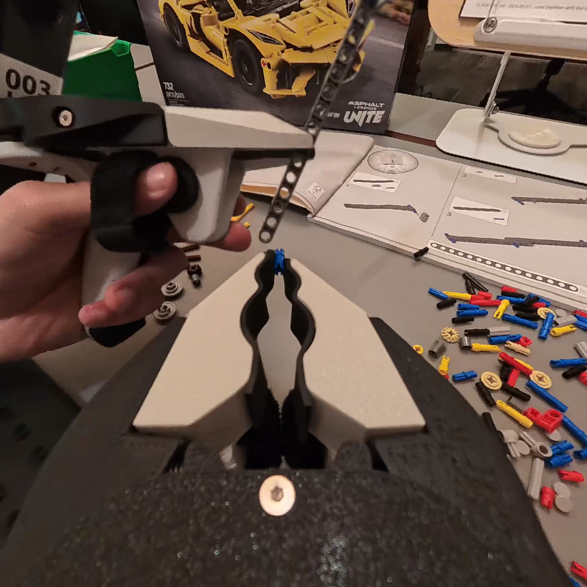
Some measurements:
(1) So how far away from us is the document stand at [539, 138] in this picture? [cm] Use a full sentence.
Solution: Seen from the camera, the document stand at [539, 138] lies at a depth of 41 centimetres.
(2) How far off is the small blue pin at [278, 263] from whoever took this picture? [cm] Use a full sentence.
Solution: In this image, the depth of the small blue pin at [278, 263] is roughly 14 centimetres.
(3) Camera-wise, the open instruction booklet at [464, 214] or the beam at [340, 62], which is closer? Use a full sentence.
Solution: Of the open instruction booklet at [464, 214] and the beam at [340, 62], nearest the camera position is the beam.
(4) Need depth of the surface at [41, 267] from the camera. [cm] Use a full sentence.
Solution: The distance between the lens and the surface at [41, 267] is 14 centimetres.
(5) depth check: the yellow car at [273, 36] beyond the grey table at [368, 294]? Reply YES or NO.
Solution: YES
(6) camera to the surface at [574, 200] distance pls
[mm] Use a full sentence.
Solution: Looking through the camera, the surface at [574, 200] is about 337 millimetres away.
